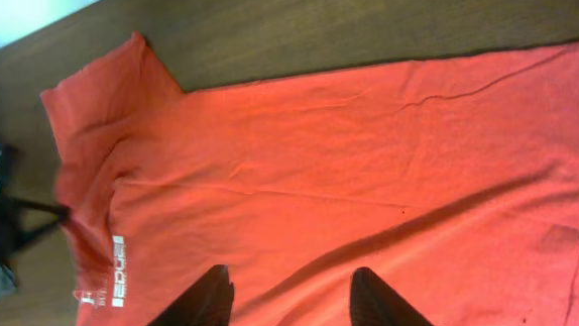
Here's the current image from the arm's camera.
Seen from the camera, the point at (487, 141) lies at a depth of 0.31 meters.
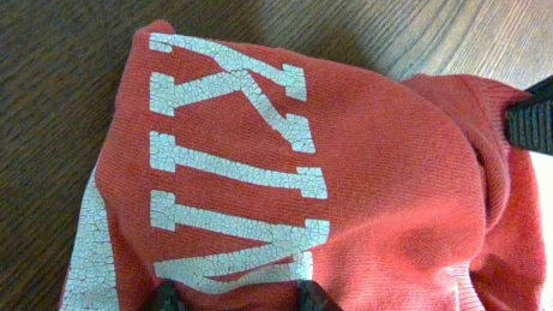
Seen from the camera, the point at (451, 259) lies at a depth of 0.12 meters.
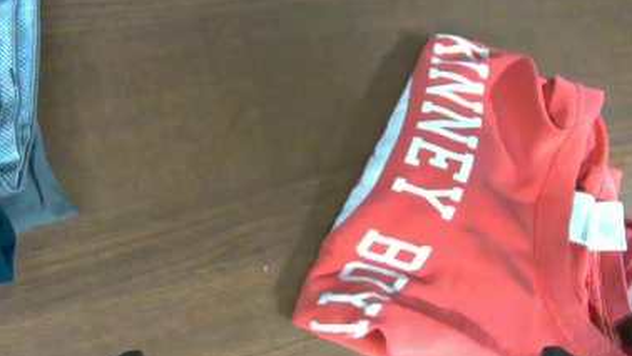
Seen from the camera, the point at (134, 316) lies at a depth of 0.33 meters.
